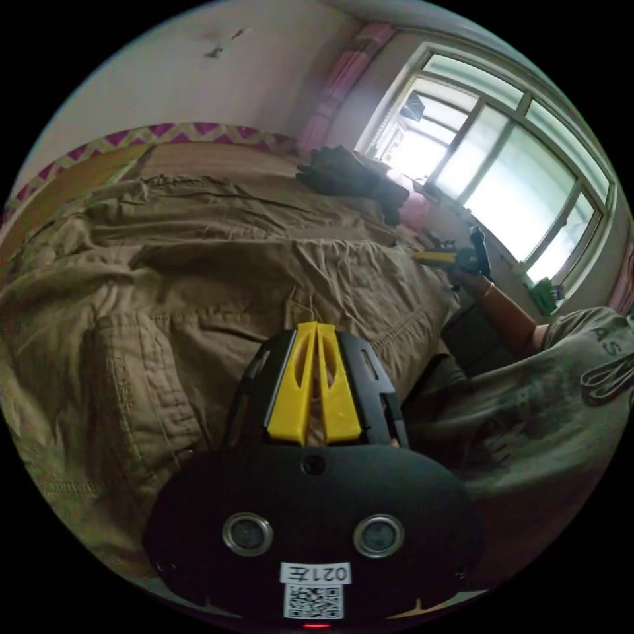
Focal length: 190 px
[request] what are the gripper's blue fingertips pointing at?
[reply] They're yellow, not blue, and point at the khaki garment
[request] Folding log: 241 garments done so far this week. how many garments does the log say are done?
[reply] 241 garments
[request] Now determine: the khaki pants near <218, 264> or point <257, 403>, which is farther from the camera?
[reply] Farther: the khaki pants near <218, 264>
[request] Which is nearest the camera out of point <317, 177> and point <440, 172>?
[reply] Point <317, 177>, by the look of it.
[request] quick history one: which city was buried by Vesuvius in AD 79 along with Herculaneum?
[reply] Pompeii
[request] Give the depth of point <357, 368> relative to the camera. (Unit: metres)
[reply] Its depth is about 0.086 metres.
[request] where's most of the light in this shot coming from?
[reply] Daylight through the window
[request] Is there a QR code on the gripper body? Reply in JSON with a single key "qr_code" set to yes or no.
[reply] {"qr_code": "yes"}
